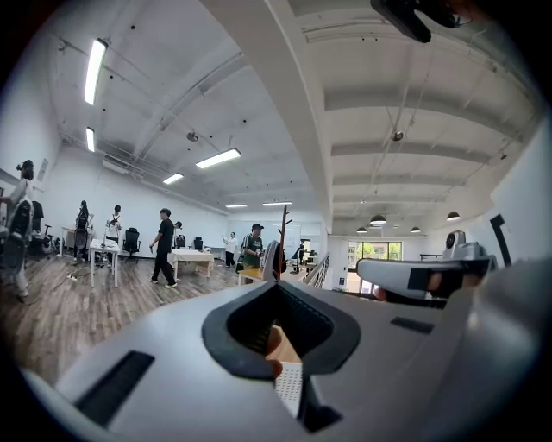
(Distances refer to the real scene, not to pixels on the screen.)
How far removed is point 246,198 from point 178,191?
2965 millimetres

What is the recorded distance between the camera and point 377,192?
4.234 m

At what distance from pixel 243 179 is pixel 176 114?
3.092 m

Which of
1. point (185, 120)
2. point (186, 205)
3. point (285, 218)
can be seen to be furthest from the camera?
point (186, 205)

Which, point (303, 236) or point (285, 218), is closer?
point (285, 218)

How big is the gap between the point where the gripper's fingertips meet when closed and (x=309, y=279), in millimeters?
1325

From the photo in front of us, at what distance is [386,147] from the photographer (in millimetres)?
2253

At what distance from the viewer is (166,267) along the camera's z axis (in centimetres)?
234.2

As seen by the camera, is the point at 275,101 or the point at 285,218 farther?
the point at 285,218

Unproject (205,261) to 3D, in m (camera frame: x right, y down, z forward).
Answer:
(-2.138, 1.282, 3.561)

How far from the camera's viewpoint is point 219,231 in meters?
6.127

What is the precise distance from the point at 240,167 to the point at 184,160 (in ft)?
5.859

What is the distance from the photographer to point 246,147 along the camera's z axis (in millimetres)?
2982

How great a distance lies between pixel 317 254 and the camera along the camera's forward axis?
5.111m

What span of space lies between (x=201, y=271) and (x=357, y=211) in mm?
7142

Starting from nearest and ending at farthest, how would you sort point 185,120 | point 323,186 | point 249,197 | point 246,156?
point 323,186
point 185,120
point 246,156
point 249,197

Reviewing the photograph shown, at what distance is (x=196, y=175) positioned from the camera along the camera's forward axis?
4.267 m

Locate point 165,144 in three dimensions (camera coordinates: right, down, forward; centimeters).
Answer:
(-291.3, -195.8, 250.5)

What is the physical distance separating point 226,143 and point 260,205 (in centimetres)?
329.6

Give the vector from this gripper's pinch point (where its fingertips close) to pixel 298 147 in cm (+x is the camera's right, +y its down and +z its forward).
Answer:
(17.7, -63.9, 86.0)

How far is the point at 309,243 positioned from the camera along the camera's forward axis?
526.6 centimetres

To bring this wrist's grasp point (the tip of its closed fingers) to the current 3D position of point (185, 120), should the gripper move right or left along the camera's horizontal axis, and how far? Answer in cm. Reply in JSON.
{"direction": "left", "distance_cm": 185.0}

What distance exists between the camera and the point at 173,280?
93.15 inches

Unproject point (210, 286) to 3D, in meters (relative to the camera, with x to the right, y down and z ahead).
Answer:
(-1.658, 1.711, 2.884)

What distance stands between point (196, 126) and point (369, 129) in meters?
3.697

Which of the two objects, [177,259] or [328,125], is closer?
[328,125]

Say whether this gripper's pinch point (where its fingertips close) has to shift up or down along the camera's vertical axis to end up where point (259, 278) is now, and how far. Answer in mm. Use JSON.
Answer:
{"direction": "down", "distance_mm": 889}
